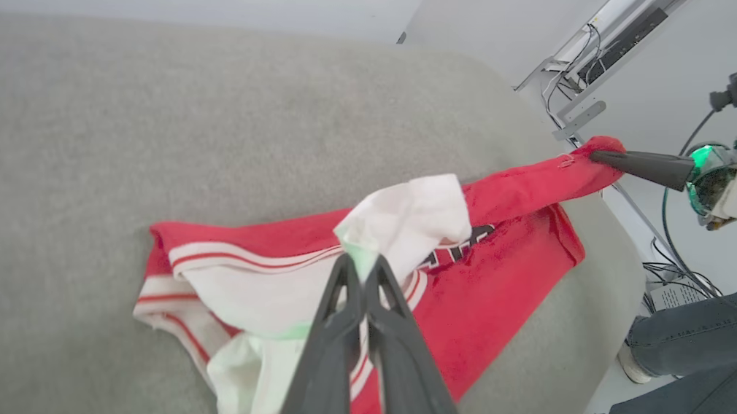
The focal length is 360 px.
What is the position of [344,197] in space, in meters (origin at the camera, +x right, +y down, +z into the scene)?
(-0.018, -0.008, 0.278)

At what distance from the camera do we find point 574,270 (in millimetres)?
384

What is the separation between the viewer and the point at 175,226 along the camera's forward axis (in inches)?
8.10

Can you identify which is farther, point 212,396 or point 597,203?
point 597,203

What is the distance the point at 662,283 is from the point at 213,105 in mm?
1317

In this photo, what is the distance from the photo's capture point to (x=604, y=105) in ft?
4.180

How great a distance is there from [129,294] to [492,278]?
0.268m

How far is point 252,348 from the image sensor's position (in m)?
0.187

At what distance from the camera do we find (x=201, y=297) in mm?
191

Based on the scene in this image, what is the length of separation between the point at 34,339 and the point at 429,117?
0.353 m

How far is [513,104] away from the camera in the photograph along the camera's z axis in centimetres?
49.9

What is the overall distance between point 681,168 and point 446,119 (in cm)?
21.6

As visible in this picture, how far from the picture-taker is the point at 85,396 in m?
0.160

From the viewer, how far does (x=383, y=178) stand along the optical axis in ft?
1.007

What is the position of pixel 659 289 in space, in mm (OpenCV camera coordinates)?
(865, 247, 1063)

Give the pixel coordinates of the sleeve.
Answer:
(408, 220)

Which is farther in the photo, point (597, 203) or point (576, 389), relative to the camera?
point (597, 203)

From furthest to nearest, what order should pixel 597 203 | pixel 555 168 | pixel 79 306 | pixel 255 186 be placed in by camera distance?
pixel 597 203 > pixel 555 168 > pixel 255 186 > pixel 79 306
